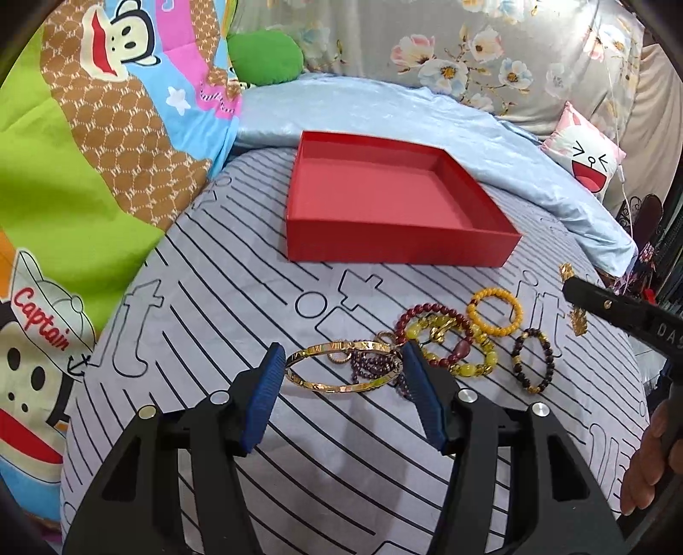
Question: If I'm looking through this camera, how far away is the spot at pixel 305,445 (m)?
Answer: It's 0.140 m away.

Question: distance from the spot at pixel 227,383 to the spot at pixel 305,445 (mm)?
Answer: The distance is about 67 mm.

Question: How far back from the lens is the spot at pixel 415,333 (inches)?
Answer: Roughly 7.8 in.

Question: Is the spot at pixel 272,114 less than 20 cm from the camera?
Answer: no

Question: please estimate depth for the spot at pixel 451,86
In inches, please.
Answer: Around 34.2 in.

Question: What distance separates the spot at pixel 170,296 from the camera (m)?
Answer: Approximately 0.195 m.

